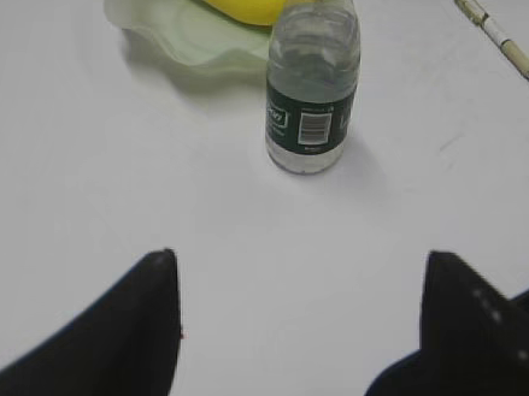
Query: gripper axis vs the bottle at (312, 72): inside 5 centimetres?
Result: yes
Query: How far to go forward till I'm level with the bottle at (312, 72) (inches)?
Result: 9.8 inches
